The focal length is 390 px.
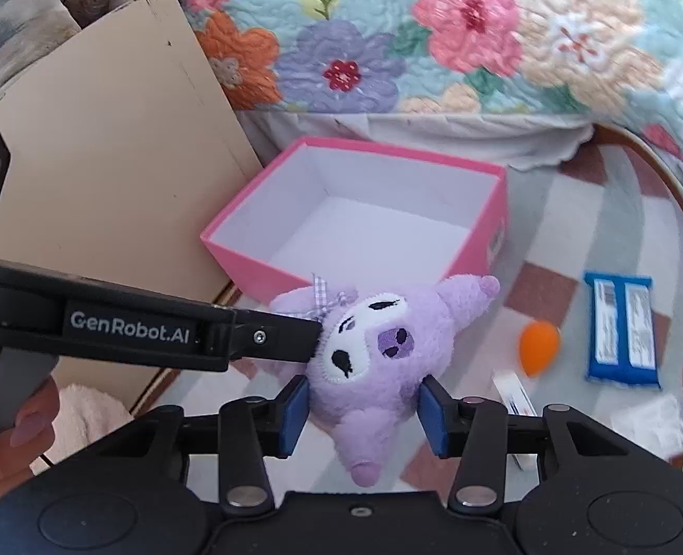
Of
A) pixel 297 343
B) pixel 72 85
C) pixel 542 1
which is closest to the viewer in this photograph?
pixel 297 343

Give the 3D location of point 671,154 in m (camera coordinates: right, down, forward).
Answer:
(0.319, -0.127, 0.263)

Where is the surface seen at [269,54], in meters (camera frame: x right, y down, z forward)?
(-0.094, -0.285, 0.433)

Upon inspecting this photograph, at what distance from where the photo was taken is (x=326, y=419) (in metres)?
0.130

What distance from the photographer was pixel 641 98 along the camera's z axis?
239mm

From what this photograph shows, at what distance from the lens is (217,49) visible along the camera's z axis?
0.439 m

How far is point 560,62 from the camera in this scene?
288 mm

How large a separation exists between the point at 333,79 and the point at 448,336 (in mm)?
423

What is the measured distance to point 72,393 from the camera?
12.89 inches

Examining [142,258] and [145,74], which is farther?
[142,258]

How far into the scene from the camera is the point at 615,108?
0.282 metres

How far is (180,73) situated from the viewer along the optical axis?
0.374m

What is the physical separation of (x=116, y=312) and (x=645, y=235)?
483mm

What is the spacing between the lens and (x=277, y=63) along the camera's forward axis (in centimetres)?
44.5

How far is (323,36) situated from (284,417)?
0.453 meters

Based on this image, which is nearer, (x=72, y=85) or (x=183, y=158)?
(x=72, y=85)

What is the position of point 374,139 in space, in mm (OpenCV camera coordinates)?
(42, -182, 489)

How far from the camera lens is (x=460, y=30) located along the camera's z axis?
0.373 metres

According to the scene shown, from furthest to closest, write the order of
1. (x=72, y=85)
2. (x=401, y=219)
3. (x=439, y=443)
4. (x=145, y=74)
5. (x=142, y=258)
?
(x=401, y=219), (x=142, y=258), (x=145, y=74), (x=72, y=85), (x=439, y=443)

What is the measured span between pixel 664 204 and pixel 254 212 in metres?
0.489

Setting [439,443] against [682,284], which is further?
[682,284]

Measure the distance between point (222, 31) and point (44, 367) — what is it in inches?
18.65

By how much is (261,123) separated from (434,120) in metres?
0.250
